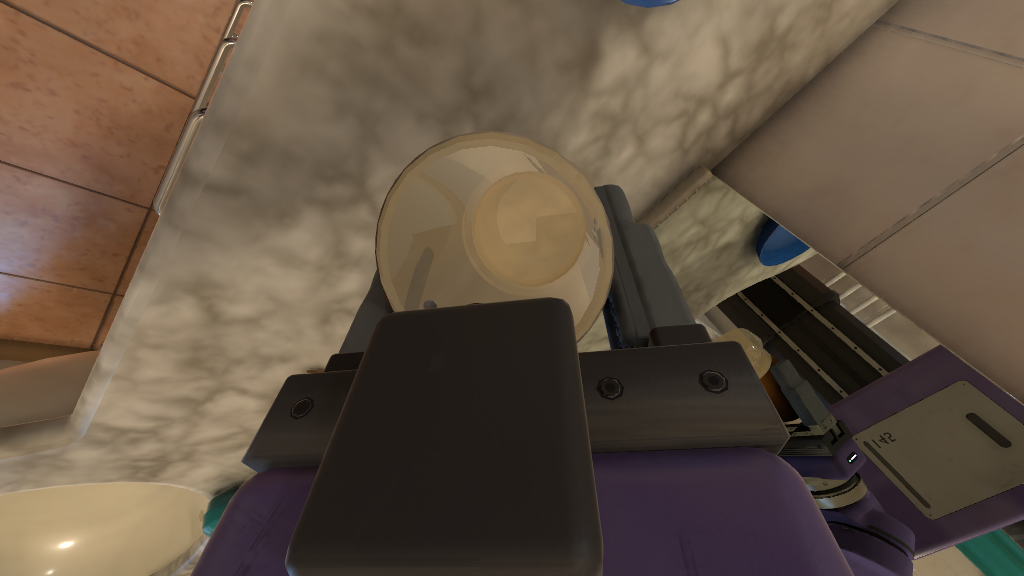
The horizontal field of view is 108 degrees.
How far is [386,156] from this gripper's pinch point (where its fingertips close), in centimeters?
14.0

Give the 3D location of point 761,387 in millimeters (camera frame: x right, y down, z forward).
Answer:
(42, 17, 63)

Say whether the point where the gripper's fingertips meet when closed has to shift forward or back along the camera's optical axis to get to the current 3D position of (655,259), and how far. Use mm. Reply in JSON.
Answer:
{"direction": "back", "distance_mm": 50}

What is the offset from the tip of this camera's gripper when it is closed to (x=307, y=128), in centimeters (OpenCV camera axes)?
(-12.3, -6.8, 6.3)

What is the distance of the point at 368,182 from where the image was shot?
0.256 meters

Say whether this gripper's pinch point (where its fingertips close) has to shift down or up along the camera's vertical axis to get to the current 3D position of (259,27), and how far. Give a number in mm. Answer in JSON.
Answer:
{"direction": "up", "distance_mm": 101}

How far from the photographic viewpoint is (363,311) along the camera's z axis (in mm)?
109

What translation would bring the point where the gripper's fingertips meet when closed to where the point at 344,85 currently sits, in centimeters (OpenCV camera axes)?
(-9.7, -8.8, 5.4)

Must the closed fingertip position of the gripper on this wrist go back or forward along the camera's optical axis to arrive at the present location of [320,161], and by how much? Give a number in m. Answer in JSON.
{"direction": "forward", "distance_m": 0.078}

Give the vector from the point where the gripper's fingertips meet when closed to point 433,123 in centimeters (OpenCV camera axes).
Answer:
(-5.4, -8.2, 8.7)

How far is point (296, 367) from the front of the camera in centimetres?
36.1

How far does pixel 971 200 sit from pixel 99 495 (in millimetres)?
1148

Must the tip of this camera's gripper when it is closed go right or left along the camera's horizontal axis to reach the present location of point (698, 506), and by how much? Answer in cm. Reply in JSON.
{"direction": "right", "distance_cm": 2.3}

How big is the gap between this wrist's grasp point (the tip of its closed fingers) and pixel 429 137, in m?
0.132

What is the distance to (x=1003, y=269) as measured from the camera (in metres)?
0.236

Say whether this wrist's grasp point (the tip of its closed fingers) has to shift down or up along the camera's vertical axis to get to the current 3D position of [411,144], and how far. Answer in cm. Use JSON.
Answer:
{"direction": "up", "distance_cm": 7.0}

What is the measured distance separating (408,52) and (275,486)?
223mm

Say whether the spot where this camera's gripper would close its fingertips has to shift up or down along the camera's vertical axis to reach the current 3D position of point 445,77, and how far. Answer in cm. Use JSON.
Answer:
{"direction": "up", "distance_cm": 10.2}

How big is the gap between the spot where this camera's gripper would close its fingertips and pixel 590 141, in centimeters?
18.0

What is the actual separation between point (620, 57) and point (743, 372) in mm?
262
